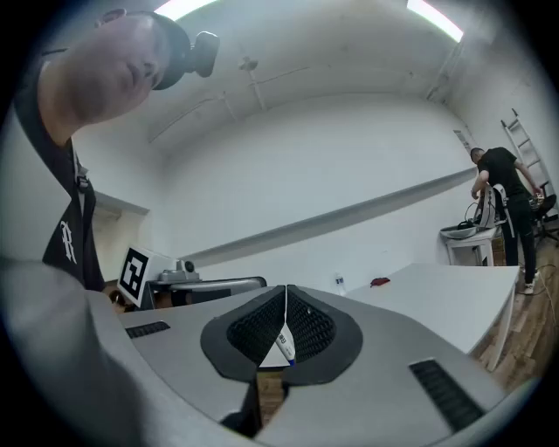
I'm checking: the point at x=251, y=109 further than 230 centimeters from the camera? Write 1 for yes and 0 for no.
0
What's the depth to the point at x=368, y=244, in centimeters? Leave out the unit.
97.9
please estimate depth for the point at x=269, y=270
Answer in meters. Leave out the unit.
1.090
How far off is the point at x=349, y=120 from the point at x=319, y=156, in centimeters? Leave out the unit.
67.2
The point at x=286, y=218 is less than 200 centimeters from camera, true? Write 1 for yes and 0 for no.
1
